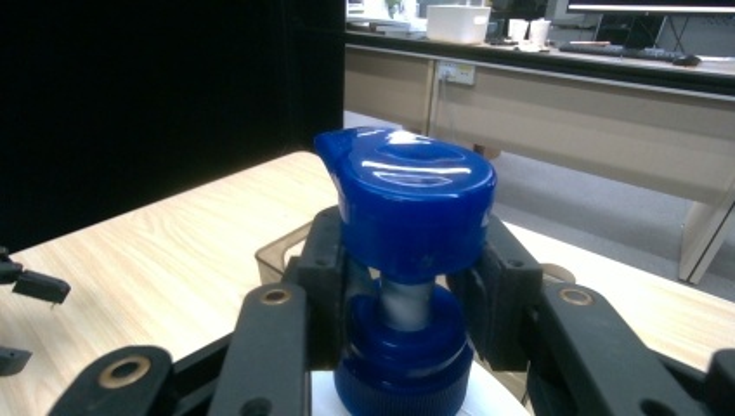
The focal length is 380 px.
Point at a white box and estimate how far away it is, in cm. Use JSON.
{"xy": [455, 21], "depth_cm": 164.3}
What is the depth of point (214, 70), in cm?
135.5
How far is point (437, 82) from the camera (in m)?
1.722
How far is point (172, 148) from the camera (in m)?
1.321
